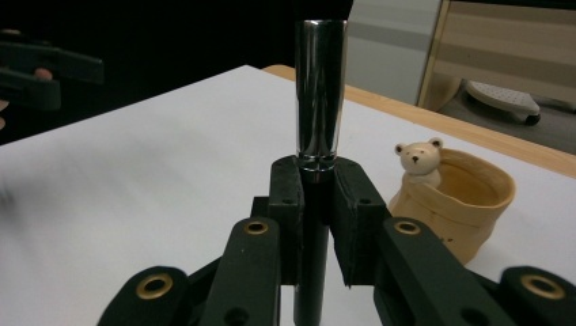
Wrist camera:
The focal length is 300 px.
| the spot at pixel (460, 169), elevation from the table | 6.2 centimetres |
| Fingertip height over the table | 15.4 centimetres |
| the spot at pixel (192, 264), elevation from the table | 0.0 centimetres |
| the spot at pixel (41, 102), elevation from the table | 13.7 centimetres |
